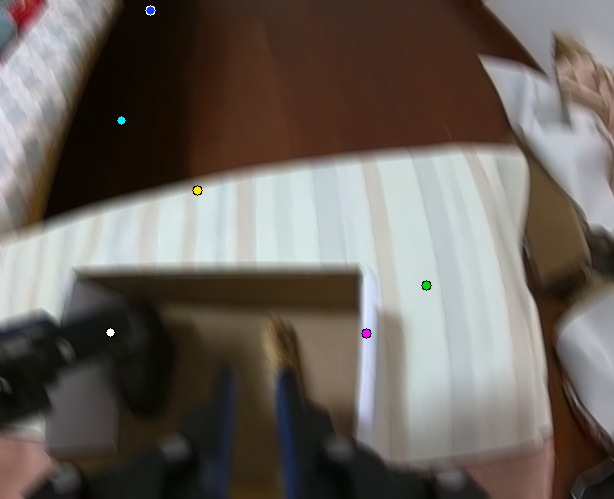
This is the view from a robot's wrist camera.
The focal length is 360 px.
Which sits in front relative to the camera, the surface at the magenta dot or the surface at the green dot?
The surface at the magenta dot.
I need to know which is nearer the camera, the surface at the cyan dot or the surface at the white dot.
The surface at the white dot.
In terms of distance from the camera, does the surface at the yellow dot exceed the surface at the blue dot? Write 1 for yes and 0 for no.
0
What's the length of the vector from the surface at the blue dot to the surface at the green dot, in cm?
181.6cm.
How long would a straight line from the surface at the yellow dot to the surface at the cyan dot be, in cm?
97.1cm.
